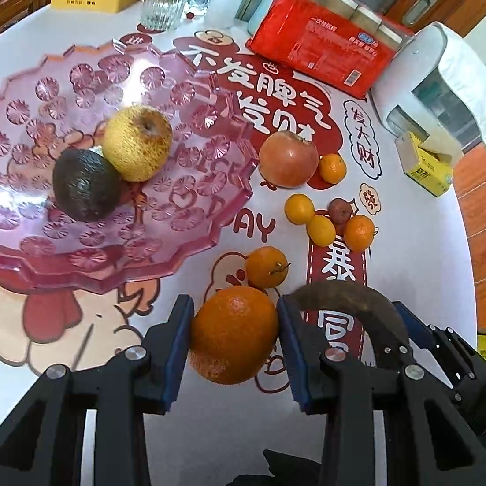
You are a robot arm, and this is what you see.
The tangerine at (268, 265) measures 40 mm across.
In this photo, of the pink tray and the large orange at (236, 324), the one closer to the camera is the large orange.
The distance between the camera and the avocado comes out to 185 mm.
